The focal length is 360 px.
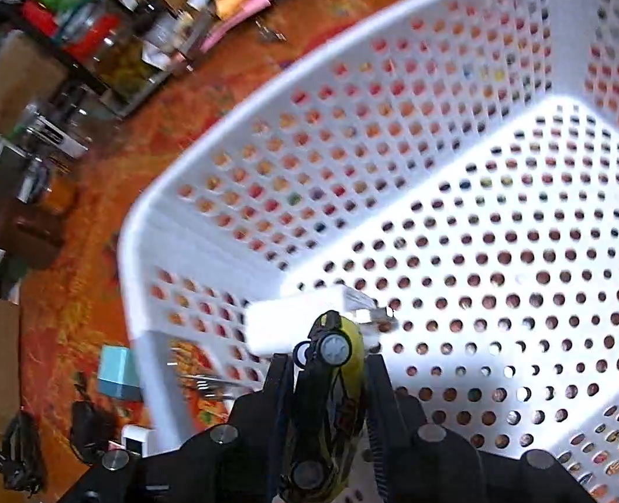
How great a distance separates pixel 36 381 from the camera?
0.410m

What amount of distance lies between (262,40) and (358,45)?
33.9cm

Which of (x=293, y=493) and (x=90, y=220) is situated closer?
(x=293, y=493)

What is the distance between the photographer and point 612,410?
13.0cm

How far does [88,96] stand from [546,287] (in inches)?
23.52

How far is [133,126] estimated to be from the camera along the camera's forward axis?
502 mm

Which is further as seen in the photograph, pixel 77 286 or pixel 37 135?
pixel 37 135

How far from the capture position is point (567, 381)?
0.155 meters

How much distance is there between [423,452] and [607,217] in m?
0.212

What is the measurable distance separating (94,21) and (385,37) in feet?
1.695

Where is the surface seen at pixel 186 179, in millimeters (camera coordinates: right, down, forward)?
(-64, -38, 177)

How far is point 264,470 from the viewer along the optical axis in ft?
0.218

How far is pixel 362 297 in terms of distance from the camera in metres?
0.198

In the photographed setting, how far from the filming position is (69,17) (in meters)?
0.446

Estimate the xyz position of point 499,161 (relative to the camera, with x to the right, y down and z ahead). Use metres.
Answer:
(0.132, -0.065, 0.223)

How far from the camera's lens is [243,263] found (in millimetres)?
235

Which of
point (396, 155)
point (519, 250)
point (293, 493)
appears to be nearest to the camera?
point (293, 493)

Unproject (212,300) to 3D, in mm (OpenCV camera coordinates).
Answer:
(-58, 28, 206)

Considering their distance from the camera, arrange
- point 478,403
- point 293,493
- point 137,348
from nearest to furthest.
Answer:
point 293,493
point 137,348
point 478,403

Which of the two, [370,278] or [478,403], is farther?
[370,278]

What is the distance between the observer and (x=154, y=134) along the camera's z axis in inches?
18.00

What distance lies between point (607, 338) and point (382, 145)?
18.5 cm

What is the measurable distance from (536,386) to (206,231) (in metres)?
0.211
